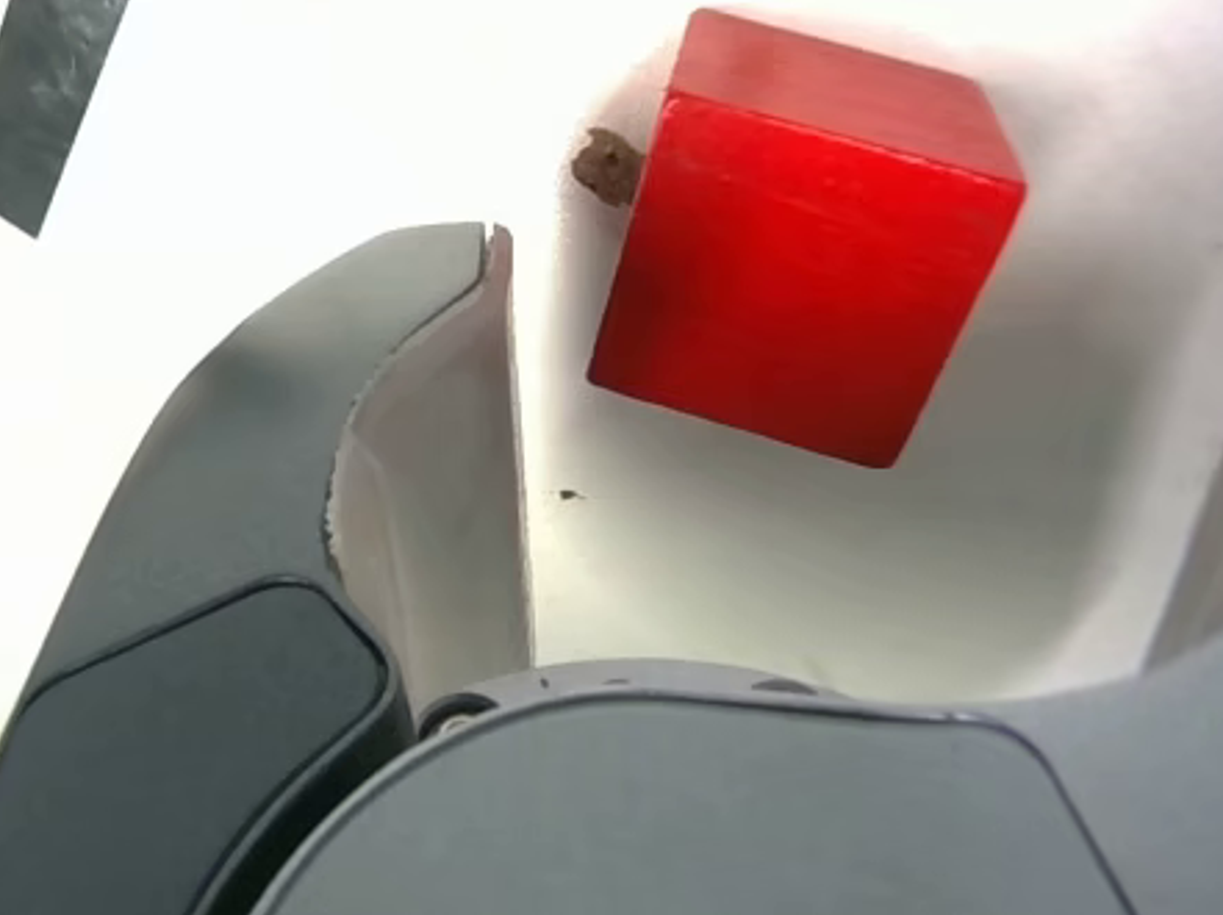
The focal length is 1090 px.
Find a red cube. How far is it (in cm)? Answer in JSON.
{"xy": [830, 195], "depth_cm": 11.9}
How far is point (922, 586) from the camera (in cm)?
19.1
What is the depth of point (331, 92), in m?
0.169
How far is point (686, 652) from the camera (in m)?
0.213
